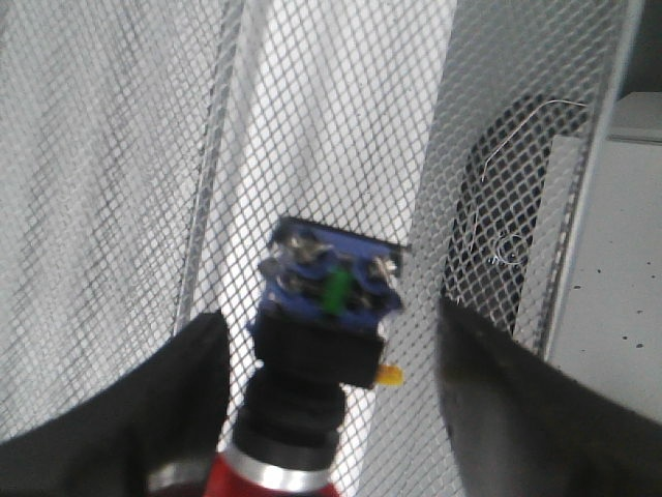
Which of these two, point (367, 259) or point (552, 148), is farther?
point (552, 148)

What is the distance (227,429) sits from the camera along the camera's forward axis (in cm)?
12.2

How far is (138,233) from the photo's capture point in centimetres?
23.3

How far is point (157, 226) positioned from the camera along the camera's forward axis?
0.237 m

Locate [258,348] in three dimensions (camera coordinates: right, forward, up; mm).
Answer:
(-18, 126, -30)

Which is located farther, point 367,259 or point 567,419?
point 367,259

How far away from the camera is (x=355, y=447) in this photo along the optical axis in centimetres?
25.6

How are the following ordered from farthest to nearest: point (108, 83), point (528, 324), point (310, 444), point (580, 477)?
point (108, 83) > point (528, 324) > point (310, 444) > point (580, 477)

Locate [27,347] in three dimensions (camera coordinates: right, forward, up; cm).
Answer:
(-14.7, 24.7, -5.9)

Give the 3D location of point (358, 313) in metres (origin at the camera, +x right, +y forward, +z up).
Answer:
(0.007, 0.125, -0.022)

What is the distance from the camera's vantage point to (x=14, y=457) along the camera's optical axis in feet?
0.208

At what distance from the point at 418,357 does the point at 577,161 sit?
121 millimetres

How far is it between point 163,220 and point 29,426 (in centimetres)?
12.8

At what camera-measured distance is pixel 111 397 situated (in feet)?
0.261

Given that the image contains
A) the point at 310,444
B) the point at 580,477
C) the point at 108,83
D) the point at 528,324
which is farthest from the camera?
the point at 108,83

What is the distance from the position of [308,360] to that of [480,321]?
0.042m

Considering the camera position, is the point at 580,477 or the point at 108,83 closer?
the point at 580,477

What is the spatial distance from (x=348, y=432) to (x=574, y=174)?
16.3cm

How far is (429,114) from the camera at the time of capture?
0.240 metres

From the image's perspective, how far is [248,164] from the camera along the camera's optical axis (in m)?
0.240

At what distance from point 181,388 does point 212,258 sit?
6.32 inches

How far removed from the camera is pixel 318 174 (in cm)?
24.1

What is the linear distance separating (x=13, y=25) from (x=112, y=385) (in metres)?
0.213
